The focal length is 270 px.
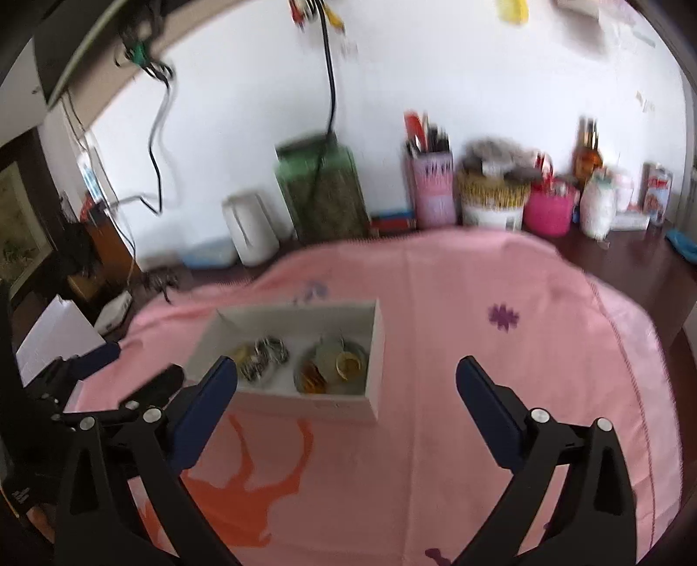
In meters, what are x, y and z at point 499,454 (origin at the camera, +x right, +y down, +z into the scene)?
(0.049, 0.055, 0.063)

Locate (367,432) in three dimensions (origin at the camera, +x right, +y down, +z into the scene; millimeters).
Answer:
(16, 115, 186)

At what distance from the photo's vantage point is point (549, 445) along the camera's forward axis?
0.048 meters

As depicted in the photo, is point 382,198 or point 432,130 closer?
point 432,130

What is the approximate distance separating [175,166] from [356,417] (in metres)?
0.516

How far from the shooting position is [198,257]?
485 mm

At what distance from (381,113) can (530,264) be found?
0.933 feet

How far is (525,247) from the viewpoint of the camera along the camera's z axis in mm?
279

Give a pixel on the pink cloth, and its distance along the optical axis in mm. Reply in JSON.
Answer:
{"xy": [479, 348], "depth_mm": 215}

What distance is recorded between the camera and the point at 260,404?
0.202 meters

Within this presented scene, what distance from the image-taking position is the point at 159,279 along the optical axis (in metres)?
0.483

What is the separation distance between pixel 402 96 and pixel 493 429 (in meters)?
0.391

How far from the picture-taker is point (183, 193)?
1.443ft

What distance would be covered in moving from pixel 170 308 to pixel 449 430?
414 mm

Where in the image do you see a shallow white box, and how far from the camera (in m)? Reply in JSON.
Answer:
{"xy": [304, 403], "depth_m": 0.182}

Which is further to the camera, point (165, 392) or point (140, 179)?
point (140, 179)

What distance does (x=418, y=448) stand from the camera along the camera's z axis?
0.165 meters

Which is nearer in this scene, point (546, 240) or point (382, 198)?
point (546, 240)

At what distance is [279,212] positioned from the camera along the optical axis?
0.452m
